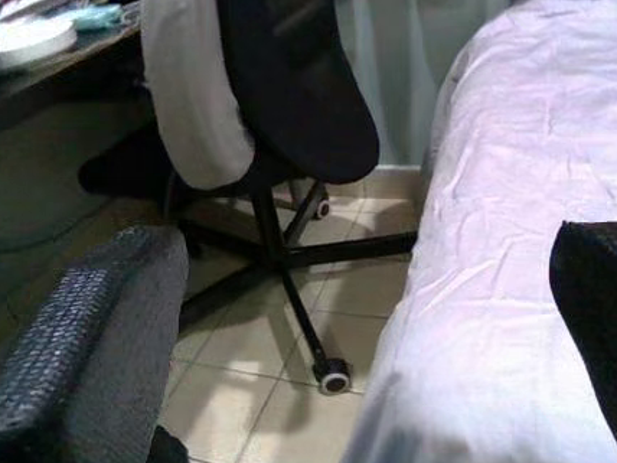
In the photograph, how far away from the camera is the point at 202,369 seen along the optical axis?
1115mm

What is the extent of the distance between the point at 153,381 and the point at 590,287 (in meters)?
0.066

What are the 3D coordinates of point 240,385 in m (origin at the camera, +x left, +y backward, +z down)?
(0.122, -1.069, 0.274)

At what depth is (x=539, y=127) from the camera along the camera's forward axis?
2.337 feet

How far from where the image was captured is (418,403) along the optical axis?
0.440 metres

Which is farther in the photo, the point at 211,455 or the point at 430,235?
the point at 211,455

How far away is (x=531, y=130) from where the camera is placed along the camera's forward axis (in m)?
0.709

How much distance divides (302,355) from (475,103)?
0.558m

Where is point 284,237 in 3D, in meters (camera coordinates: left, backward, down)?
(0.050, -1.239, 0.011)

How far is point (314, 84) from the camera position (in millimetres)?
937

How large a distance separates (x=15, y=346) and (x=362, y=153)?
0.950m

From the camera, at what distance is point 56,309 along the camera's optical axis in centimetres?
7.0

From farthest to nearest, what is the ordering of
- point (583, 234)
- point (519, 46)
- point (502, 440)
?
point (519, 46) → point (502, 440) → point (583, 234)

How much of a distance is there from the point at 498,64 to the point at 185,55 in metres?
0.495

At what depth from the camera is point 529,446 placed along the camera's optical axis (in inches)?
15.45

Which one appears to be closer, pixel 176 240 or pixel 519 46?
pixel 176 240

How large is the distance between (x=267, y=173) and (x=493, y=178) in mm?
375

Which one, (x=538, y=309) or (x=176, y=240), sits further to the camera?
(x=538, y=309)

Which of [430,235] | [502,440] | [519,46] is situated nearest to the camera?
[502,440]

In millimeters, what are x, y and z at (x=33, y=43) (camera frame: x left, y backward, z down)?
(348, -744, -238)

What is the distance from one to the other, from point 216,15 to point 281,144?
20.5cm

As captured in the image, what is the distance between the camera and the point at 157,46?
70.5 centimetres

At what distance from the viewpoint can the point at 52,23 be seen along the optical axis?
0.790 metres
